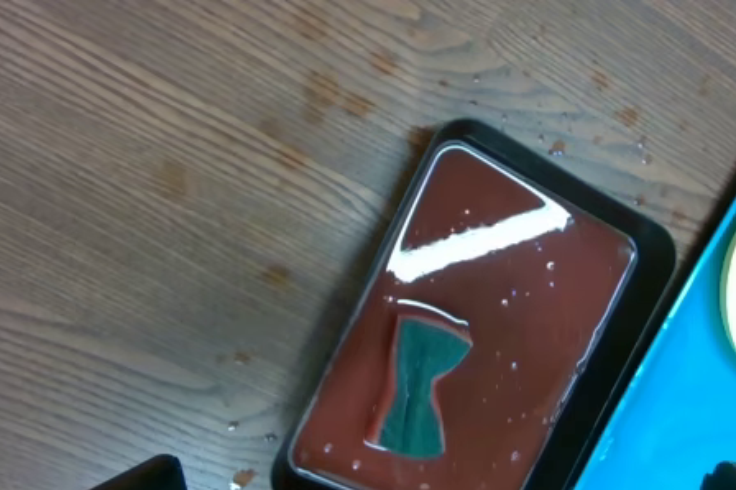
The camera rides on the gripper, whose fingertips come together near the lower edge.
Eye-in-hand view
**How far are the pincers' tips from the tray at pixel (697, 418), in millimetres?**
389

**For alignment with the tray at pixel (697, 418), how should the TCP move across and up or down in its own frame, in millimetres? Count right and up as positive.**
[200, -200]

